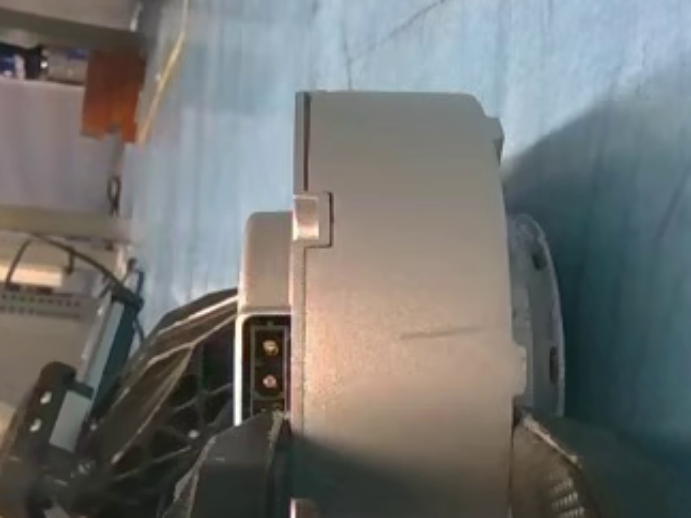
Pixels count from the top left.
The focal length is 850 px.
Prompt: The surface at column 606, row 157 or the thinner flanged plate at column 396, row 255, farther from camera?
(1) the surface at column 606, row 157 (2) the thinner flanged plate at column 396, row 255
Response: 1

